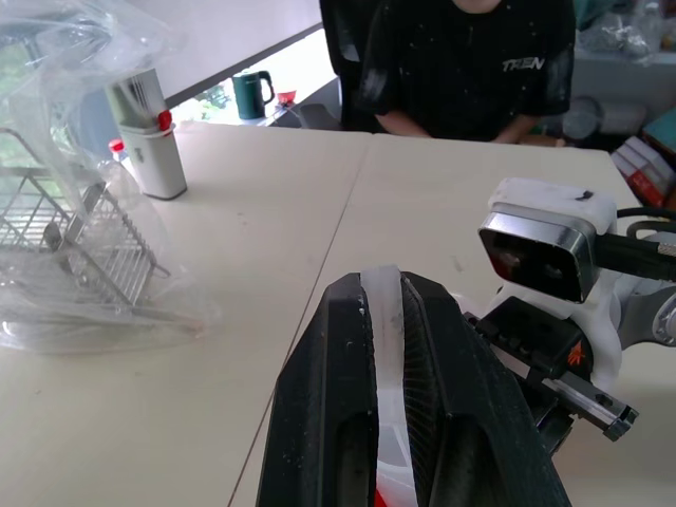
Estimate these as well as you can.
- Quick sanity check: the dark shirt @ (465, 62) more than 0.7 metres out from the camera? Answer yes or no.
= Yes
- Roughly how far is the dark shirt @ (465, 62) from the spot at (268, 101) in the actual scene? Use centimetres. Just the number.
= 89.5
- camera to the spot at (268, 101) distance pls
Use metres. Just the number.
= 1.600
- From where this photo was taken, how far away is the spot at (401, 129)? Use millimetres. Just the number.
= 1034
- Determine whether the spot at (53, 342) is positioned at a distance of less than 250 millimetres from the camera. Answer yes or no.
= No
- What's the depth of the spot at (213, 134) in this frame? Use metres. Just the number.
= 0.736
